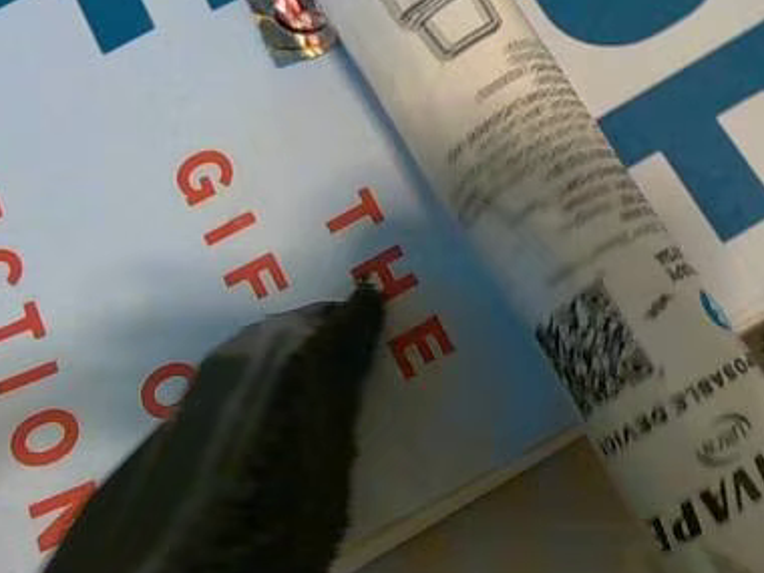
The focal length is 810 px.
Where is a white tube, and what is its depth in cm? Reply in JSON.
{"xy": [712, 463], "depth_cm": 8.1}
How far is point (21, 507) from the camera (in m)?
0.105
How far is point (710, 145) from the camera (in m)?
0.112
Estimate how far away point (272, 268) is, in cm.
11.3
